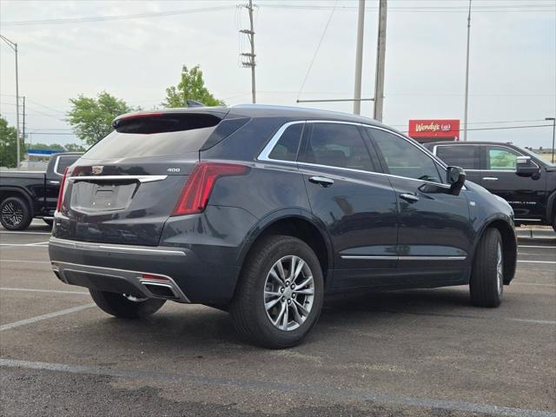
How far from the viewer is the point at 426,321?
566cm

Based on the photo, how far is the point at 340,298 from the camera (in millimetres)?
6852

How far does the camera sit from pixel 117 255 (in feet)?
13.8

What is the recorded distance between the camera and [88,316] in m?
5.64

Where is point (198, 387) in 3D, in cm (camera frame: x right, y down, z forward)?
(-46, 102, 371)

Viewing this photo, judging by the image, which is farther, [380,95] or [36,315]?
[380,95]

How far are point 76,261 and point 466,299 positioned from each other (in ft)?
13.8

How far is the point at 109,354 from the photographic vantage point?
14.4 feet

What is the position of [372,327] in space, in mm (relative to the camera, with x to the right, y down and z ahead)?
(778, 985, 5336)

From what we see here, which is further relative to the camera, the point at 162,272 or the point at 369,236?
the point at 369,236

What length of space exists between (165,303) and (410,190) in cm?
260

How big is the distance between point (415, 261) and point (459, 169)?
105 centimetres

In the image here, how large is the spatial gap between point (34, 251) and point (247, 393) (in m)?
8.67

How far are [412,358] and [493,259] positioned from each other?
2.26 m

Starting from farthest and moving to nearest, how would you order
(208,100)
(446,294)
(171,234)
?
(208,100) > (446,294) > (171,234)

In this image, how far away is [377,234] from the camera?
5211 mm

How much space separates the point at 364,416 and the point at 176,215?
5.60ft

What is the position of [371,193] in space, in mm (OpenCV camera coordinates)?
(747, -122, 5176)

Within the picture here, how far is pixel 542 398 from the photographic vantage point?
141 inches

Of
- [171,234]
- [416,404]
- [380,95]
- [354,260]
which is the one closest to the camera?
[416,404]

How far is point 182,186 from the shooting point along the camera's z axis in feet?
13.6

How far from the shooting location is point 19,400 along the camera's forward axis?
3492 mm

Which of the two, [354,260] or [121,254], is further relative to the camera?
[354,260]
